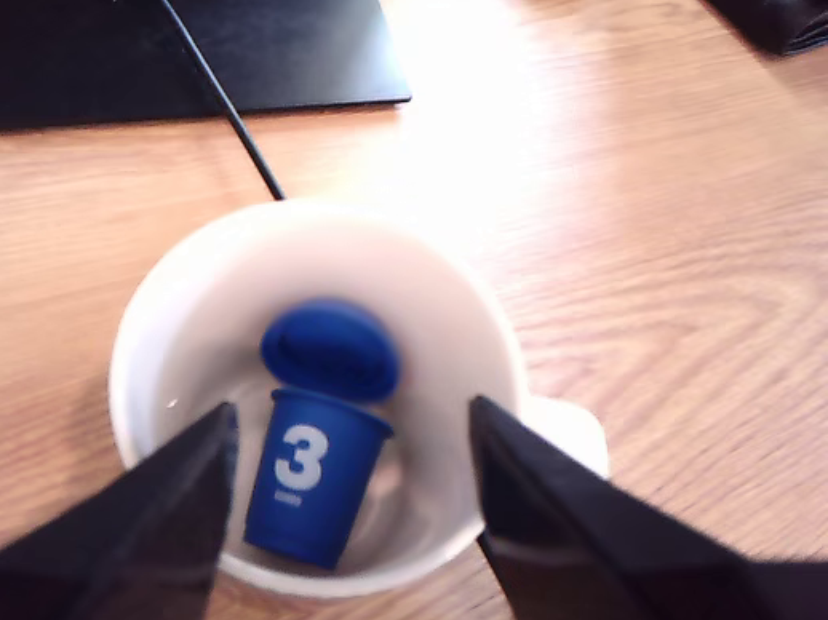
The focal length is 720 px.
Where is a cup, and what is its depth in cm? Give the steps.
Pixel: (322, 446)
Opposite edges: (285, 554), (337, 400)
Size in pixels = sqrt((337 - 285)^2 + (554 - 400)^2) = 163 px
Actual size ≈ 3.5 cm
Depth = focal length * actual size / size in pixels = 720 * 3.5 / 163 = 15.5 cm
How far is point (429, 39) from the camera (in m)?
0.320
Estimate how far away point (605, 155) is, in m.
0.295
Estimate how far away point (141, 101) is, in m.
0.269
